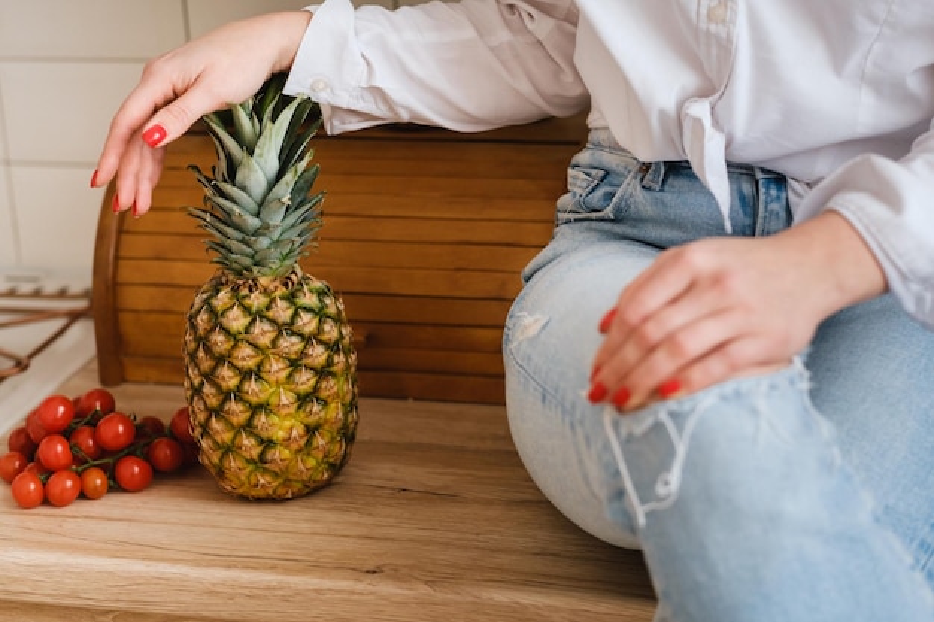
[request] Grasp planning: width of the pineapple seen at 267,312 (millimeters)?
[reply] Approx. 101 millimeters.
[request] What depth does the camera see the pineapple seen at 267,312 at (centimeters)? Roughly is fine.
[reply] Approx. 107 centimeters.
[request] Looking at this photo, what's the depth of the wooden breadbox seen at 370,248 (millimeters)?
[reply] Approx. 1268 millimeters.
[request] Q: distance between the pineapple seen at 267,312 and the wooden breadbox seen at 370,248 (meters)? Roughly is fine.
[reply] Approx. 0.21 meters.
